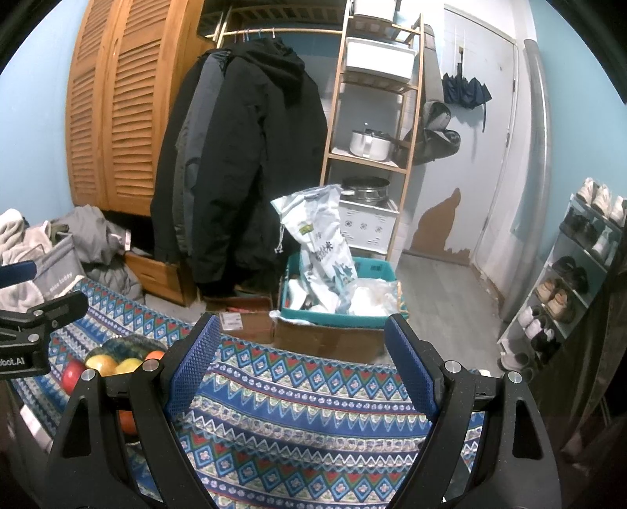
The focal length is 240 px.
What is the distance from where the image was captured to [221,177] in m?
0.572

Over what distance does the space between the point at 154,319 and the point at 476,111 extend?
6.476 ft

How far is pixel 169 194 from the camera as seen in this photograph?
632mm

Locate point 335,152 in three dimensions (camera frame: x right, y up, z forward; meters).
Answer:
(0.108, 0.339, 0.764)

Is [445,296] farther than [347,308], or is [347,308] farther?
[445,296]

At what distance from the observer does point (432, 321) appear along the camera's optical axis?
1104 millimetres

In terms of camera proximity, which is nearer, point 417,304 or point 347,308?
point 347,308

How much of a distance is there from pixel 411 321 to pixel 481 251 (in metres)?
1.021

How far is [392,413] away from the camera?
354mm

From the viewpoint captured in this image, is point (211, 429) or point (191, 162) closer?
point (211, 429)

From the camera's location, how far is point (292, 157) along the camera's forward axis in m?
0.678

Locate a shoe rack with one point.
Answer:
[568, 282]

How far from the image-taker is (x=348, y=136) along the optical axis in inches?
37.30

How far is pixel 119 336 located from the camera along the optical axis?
409 mm

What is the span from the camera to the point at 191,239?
0.657m

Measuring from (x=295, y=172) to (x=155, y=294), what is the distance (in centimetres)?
83.9

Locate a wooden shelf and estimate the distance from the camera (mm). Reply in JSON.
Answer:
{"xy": [369, 160], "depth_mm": 744}

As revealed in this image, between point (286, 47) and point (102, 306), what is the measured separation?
38.67 inches

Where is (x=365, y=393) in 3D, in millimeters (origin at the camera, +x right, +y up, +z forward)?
(116, -261, 386)
